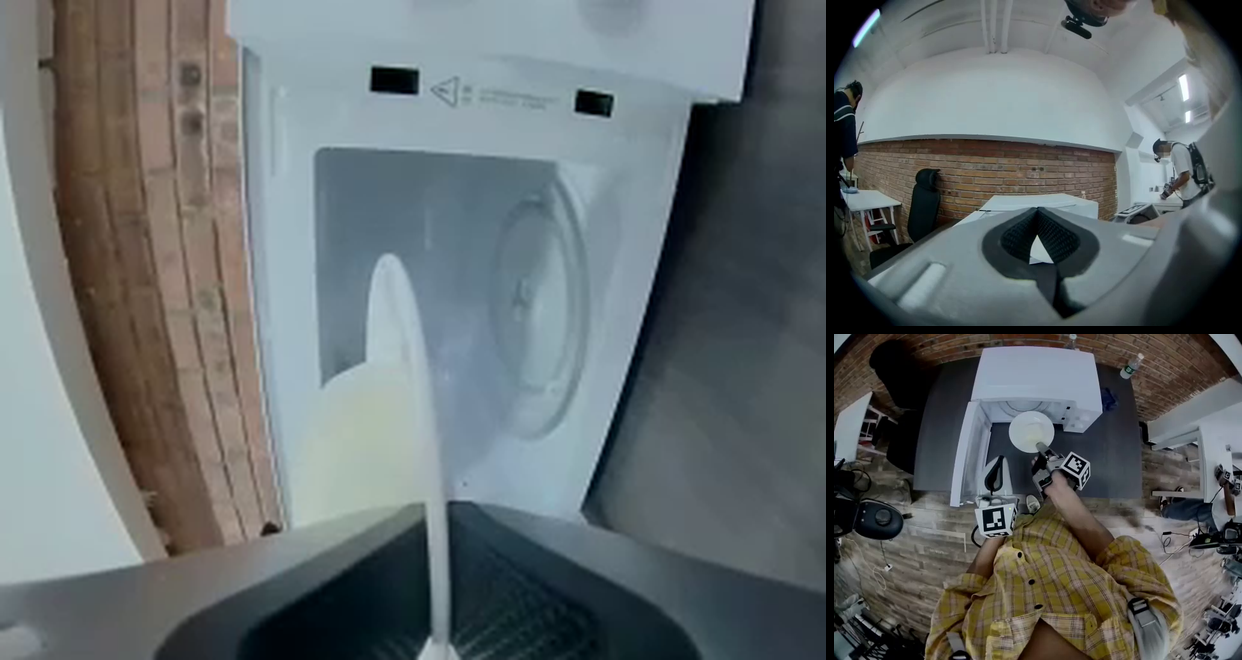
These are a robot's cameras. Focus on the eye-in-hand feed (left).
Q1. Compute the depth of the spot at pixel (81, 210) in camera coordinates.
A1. 62.6 cm.

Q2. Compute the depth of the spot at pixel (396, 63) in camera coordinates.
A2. 17.9 cm.

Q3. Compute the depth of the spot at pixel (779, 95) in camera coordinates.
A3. 15.9 cm.

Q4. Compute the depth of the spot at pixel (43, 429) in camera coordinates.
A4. 67.0 cm.

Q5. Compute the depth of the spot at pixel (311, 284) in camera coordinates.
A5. 22.9 cm.

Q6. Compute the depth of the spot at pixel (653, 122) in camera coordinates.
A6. 20.4 cm.

